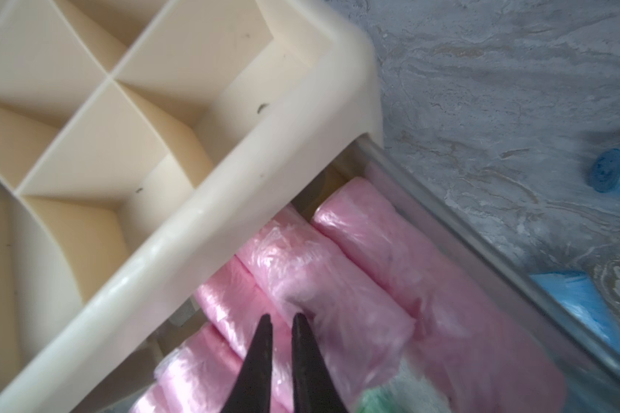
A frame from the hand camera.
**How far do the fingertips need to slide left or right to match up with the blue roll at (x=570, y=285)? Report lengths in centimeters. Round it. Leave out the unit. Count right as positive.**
+22

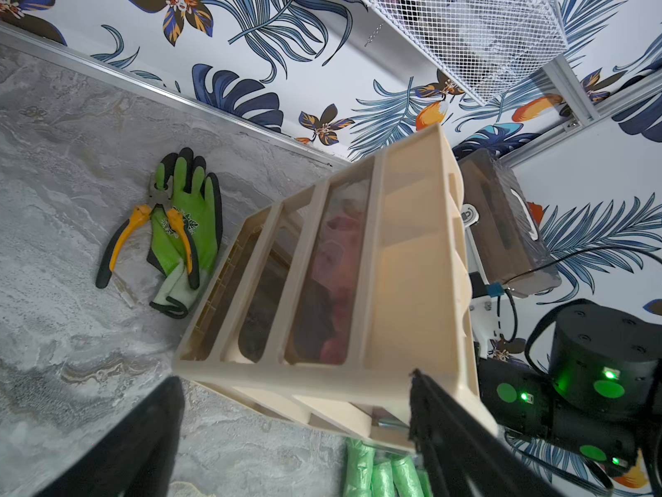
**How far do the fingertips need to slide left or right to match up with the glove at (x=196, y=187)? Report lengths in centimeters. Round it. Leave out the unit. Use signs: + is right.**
-15

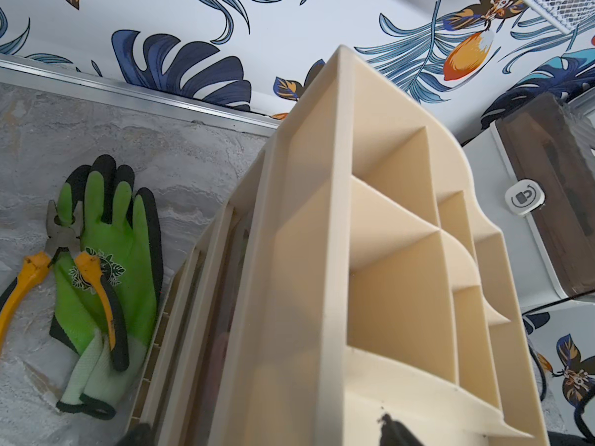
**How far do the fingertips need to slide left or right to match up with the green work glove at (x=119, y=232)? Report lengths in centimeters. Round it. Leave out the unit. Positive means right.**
-15

